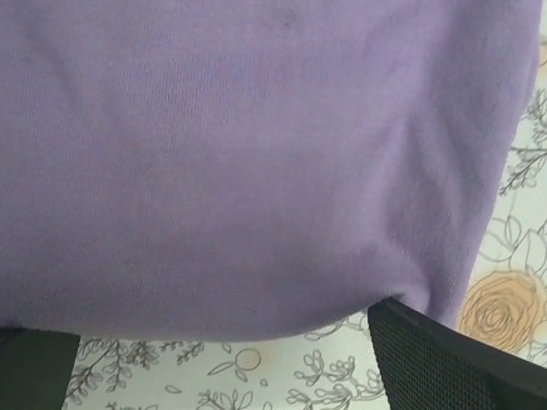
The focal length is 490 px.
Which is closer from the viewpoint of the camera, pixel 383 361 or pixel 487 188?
pixel 383 361

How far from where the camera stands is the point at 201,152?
0.140 m

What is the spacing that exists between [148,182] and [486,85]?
105 mm

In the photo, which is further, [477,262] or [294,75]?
[477,262]

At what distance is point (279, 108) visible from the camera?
0.144m

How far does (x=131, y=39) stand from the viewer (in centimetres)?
13.3

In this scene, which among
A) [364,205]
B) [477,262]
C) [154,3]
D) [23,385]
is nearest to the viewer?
[23,385]

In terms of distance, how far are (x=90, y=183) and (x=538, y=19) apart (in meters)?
0.139

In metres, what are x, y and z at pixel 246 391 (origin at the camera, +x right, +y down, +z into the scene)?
(-0.010, 0.066, 0.169)

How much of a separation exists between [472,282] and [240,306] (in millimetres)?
88

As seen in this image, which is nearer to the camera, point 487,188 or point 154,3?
point 154,3

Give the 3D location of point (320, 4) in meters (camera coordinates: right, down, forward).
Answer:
(0.013, -0.056, 0.143)

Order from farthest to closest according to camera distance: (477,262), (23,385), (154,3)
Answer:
(477,262)
(154,3)
(23,385)

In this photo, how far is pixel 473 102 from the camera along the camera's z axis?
158mm

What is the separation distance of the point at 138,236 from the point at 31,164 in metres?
0.035

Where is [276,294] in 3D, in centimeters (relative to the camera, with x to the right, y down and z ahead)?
(0.1, 2.8, 15.3)

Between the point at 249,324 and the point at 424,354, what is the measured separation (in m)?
0.060

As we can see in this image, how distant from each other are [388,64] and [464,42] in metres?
0.024

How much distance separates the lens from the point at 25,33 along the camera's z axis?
0.128 metres

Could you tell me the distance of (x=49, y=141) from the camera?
132 mm

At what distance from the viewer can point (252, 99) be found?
0.142 meters

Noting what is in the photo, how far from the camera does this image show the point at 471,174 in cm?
16.1

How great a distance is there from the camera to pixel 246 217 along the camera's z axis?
0.146 m
